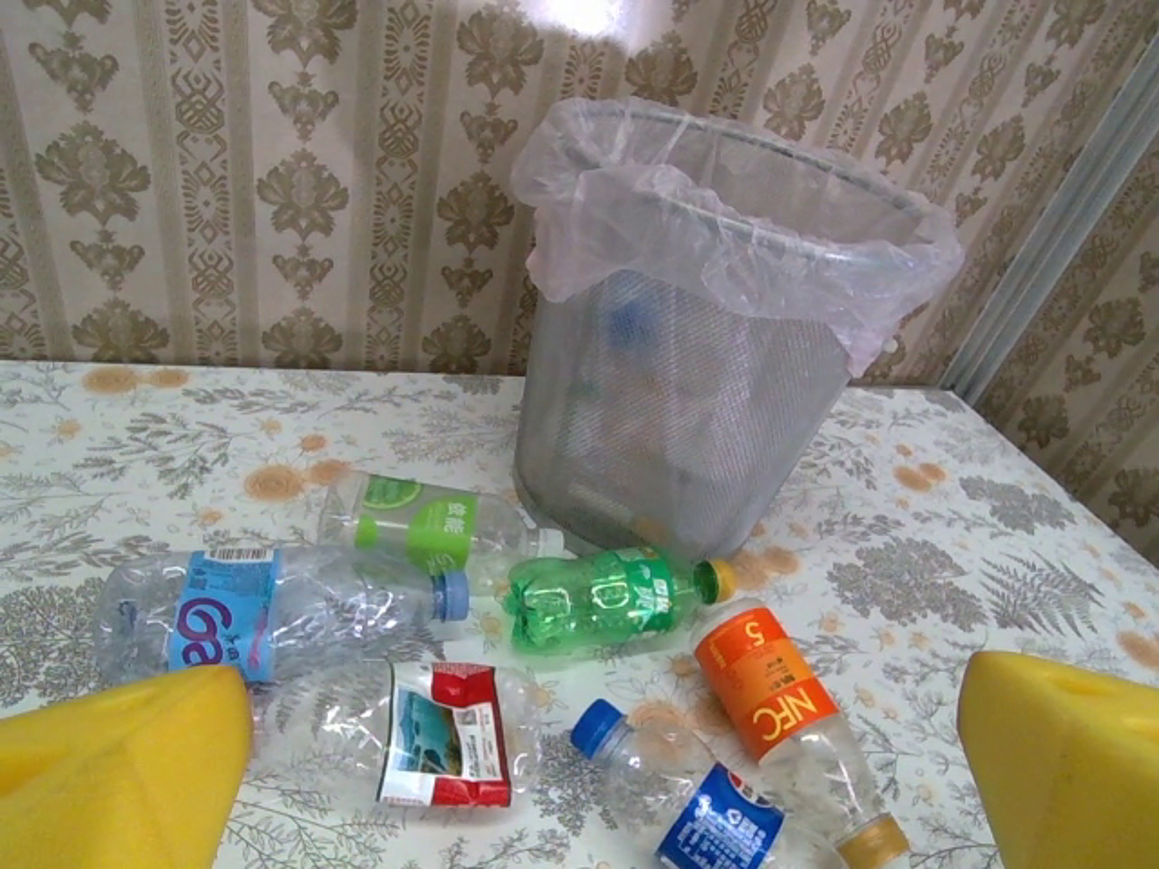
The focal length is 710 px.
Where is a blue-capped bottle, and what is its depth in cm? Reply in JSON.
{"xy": [279, 614], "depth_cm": 38.4}
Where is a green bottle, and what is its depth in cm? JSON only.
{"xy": [605, 598], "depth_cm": 44.5}
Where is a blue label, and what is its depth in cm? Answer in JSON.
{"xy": [727, 828], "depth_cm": 33.7}
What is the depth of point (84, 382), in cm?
56.1
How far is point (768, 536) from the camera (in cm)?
61.0
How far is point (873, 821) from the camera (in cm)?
37.8
